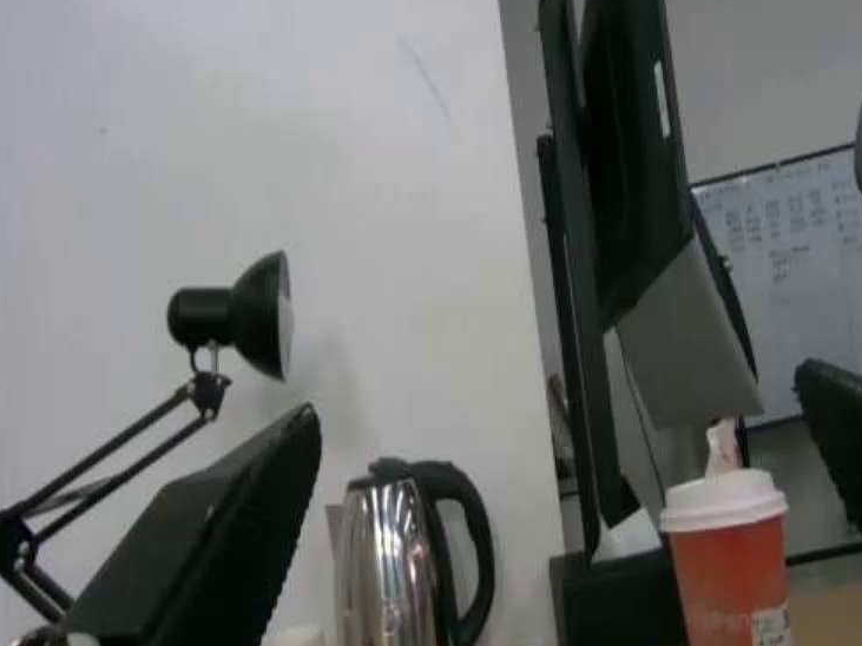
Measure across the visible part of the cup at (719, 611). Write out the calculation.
True span ≈ 6.7 cm
Edge pixels: (683, 614), (787, 608)
Span in the image = √((787 − 683)² + (614 − 608)²) = 104 px
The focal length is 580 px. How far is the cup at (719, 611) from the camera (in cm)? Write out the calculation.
Depth = focal length × true span / span in the image = 580 × 6.7 / 104 = 37.4 cm
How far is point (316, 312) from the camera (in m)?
0.879
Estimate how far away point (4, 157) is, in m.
0.910
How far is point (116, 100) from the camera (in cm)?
91.1
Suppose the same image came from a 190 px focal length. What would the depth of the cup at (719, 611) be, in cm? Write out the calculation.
Depth = focal length × true span / span in the image = 190 × 6.7 / 104 = 12.2 cm
